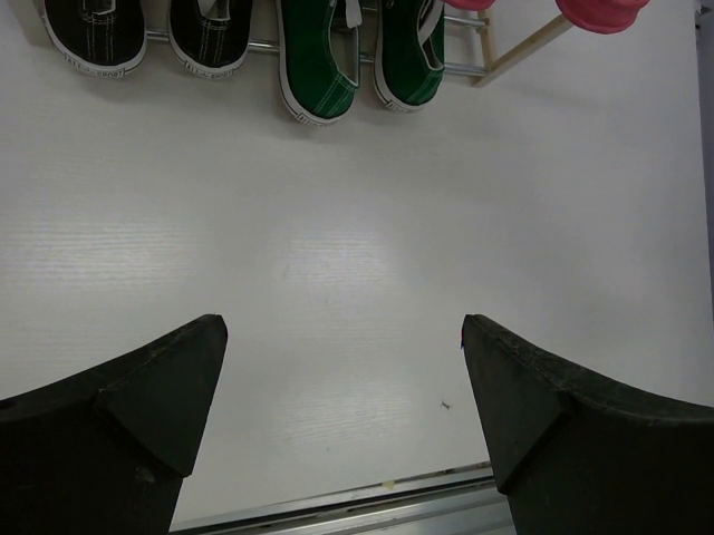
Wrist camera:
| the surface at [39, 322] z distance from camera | 344 mm. |
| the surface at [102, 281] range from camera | 363 mm. |
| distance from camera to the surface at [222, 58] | 352 mm. |
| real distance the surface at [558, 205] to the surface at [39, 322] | 587 mm. |
